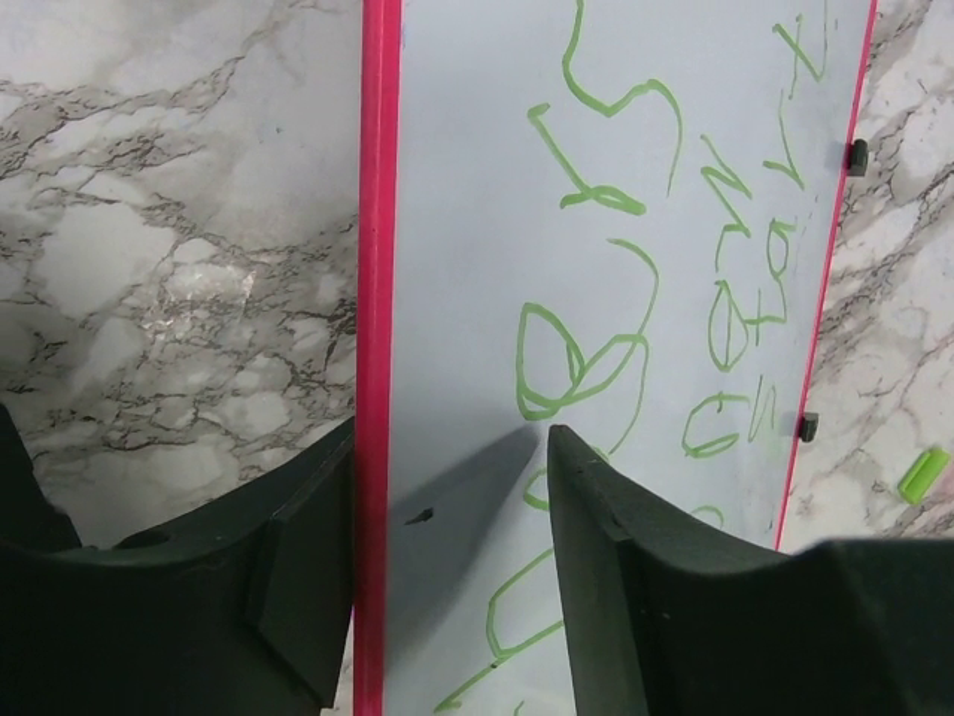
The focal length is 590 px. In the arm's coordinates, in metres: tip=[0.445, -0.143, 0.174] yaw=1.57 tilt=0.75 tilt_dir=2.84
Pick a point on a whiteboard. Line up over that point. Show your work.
Whiteboard: pixel (620, 175)
Going straight down, the gripper lands at: (456, 438)
Error right in the image ~ 0.050 m
Error up in the image ~ 0.068 m
Image right, in the arm's axes = (cos(yaw), sin(yaw)) = (cos(1.57), sin(1.57)) = (0.001, 1.000)
Image up, in the arm's axes = (-sin(yaw), cos(yaw)) = (-1.000, 0.001)
Move = error right * image right + error up * image up = 0.050 * (0.001, 1.000) + 0.068 * (-1.000, 0.001) = (-0.068, 0.050) m
Goal = tip + move = (0.445, -0.143) + (-0.068, 0.050) = (0.377, -0.093) m
Length of the move = sqrt((-0.068)**2 + 0.050**2) = 0.084 m
Lined up to begin with (within 0.02 m)? 0.084 >= 0.02, so no
